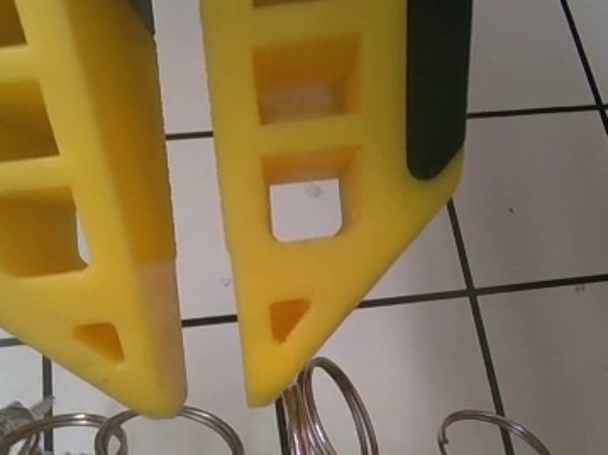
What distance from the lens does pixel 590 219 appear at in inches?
13.76

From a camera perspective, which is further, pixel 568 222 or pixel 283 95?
pixel 568 222

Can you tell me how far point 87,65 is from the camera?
67 millimetres

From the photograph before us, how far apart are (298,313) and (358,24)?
3.3cm

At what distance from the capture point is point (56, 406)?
0.282 metres

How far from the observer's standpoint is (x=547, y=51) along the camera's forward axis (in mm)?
394

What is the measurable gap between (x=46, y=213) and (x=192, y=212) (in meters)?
0.248

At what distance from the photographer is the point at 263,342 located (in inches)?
3.04

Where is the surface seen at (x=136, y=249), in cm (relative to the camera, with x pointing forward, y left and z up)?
(7.5, 1.9, -0.3)

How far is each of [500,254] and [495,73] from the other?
111mm

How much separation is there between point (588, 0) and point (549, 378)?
0.780 feet

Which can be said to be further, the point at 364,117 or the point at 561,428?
the point at 561,428

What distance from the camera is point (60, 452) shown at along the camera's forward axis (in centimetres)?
27.9

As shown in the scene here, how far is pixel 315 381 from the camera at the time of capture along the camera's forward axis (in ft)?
0.975

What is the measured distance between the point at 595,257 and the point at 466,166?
0.080 meters

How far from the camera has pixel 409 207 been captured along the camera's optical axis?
73 mm

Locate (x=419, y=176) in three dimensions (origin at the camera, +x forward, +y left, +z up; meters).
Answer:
(0.072, -0.012, 0.005)

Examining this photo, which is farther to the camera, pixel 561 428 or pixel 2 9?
pixel 561 428

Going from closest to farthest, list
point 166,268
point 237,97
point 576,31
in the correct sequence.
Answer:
point 237,97, point 166,268, point 576,31

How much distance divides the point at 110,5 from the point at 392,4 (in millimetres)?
37

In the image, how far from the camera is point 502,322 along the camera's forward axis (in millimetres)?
320

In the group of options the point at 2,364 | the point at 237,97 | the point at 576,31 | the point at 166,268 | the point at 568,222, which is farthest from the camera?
the point at 576,31

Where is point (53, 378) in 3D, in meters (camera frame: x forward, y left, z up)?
(0.286, 0.110, -0.066)
